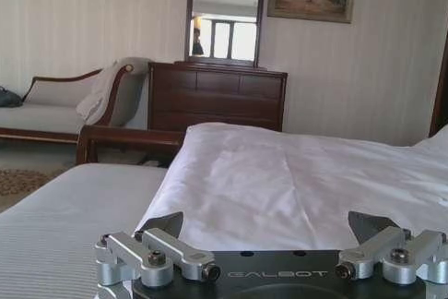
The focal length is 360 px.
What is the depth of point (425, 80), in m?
3.526
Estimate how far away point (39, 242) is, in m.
0.862
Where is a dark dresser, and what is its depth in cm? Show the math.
Location: (188, 93)
Endpoints: (149, 95), (284, 100)
Apparent size = sqrt((284 - 149)^2 + (100 - 95)^2) = 135 px
Actual size: about 112.0 cm
Depth = focal length * actual size / apparent size = 360 * 112.0 / 135 = 298.7 cm
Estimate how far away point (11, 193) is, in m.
2.243
